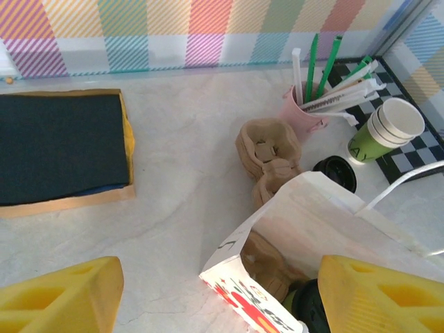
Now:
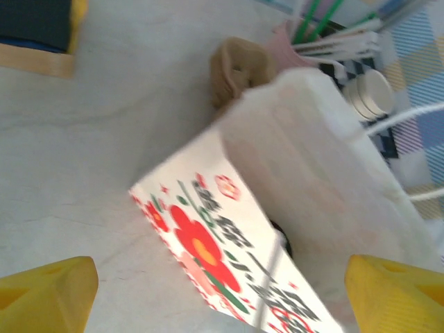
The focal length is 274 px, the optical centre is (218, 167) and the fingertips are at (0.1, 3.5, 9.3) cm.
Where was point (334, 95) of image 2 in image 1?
[331, 184]
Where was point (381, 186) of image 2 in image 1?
[406, 244]
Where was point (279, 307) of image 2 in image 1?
out of view
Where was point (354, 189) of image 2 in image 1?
[384, 247]
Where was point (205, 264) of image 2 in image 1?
out of view
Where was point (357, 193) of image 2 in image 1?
[388, 250]
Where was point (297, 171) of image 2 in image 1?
[331, 236]
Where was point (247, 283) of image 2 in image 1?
out of view
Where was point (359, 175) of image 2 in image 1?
[381, 237]
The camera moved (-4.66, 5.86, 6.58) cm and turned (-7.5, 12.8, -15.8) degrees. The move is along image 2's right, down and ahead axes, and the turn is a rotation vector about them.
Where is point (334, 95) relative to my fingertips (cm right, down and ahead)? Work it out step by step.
Match in image 1: (331, 184)
Lens distortion: small
Corrected for the turn = (331, 184) rotated by (7.5, -12.8, 15.8) degrees = (261, 169)
Shift in y = 169 - 95 = 74 px
Pixels from centre = 169 - 167 = 2 px
Depth = (focal length · move down - pixels from centre · move ahead) / shift = (274 · 5.86 - 2 · 6.58) / 74 = (1605.64 - 13.16) / 74 = 1592.48 / 74 = 21.5 cm
Right of the camera = (x - centre x) · depth / focal length = (334 - 218) · 21.5 / 274 = 9.1 cm
Down from the camera = (y - centre y) · depth / focal length = (95 - 167) · 21.5 / 274 = -5.6 cm
From the fingertips = (right, down, depth) - fingertips = (9.1, -5.6, 21.5) - (0.1, 3.5, 9.3) = (9.0, -9.1, 12.2) cm
Would the fingertips close on that exact spot? no
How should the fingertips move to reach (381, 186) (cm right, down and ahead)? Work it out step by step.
Match in image 1: (406, 244)
Lens distortion: small
Corrected for the turn = (406, 244) rotated by (7.5, -12.8, 15.8) degrees = (304, 234)
Shift in x = 304 - 381 = -77 px
Pixels from centre = 304 - 218 = 86 px
Depth = (focal length · move right - pixels from centre · move ahead) / shift = (274 · (-4.66) - 86 · 6.58) / (-77) = (-1276.84 - 565.88) / (-77) = -1842.72 / (-77) = 23.9 cm
Right of the camera ≈ 14.4 cm
Down from the camera ≈ 1.7 cm
From the fingertips = (right, down, depth) - fingertips = (14.4, 1.7, 23.9) - (0.1, 3.5, 9.3) = (14.3, -1.8, 14.6) cm
Would the fingertips close on that exact spot? no
